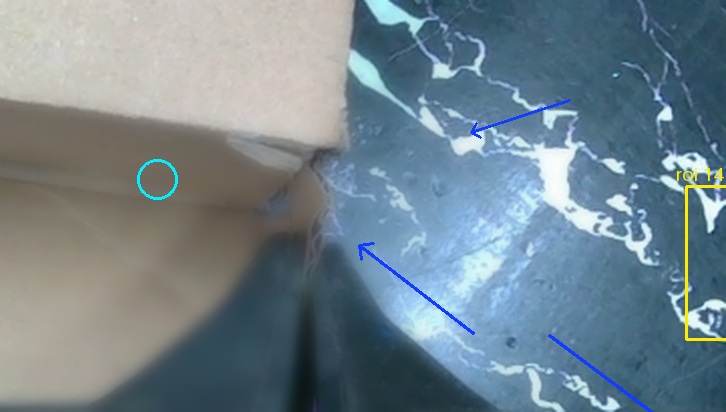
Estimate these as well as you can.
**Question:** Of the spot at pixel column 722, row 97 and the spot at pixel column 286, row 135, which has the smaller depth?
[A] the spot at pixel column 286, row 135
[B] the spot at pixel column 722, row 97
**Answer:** [A]

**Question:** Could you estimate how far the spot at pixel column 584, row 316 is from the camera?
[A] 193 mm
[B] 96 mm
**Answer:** [A]

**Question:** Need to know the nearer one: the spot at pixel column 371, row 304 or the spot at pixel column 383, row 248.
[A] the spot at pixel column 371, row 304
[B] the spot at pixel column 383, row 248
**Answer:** [A]

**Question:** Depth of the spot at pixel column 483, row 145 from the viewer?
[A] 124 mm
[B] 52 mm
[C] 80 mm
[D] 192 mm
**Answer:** [D]

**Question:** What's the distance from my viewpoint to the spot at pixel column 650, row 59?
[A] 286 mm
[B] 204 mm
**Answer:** [B]

